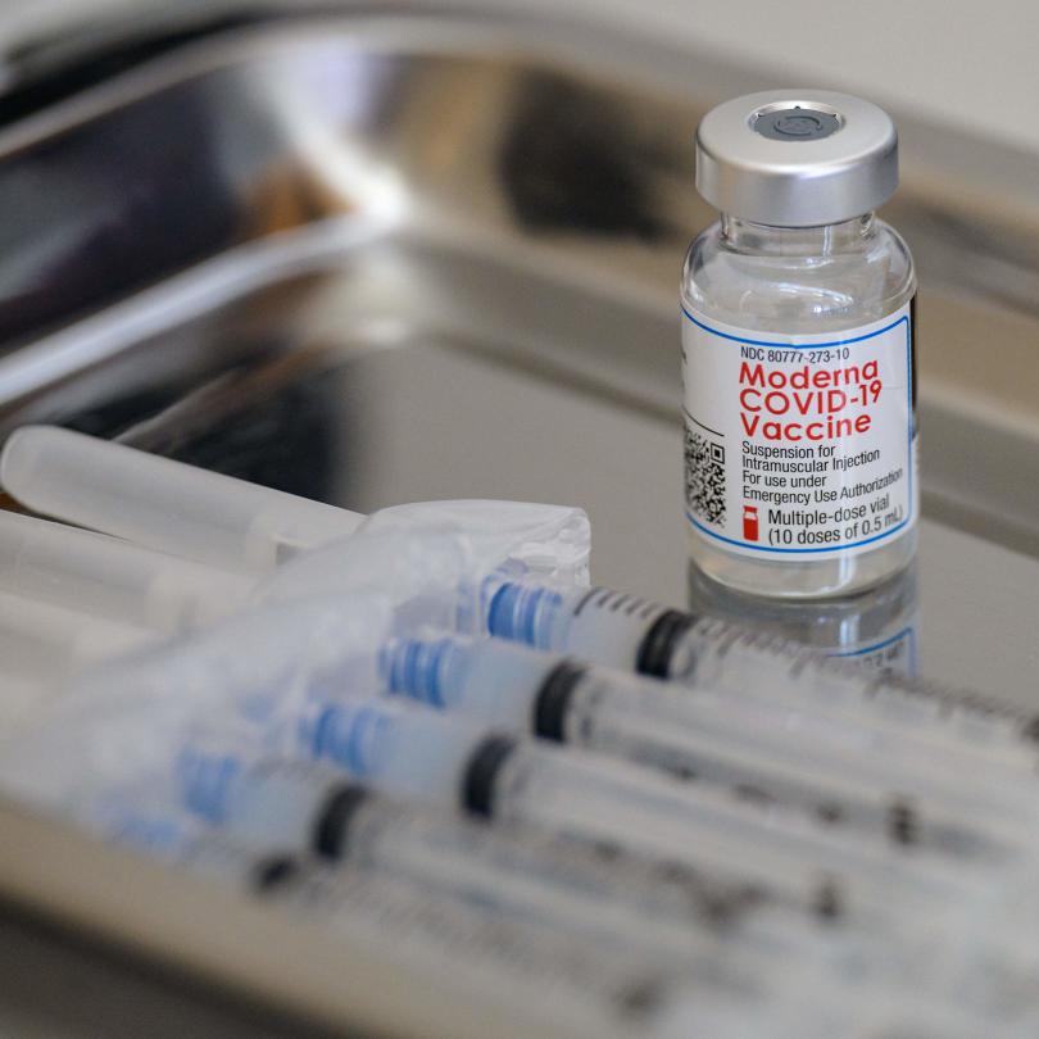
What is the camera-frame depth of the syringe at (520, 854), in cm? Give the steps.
Edges: (177, 776), (803, 932)
Actual span parallel to the image plane ≈ 5.9 cm
Span in the image = sqrt((803 - 177)^2 + (932 - 776)^2) = 645 px
Focal length ≈ 5070 px
Depth = focal length * actual span / span in the image = 5070 * 5.9 / 645 = 46.4 cm
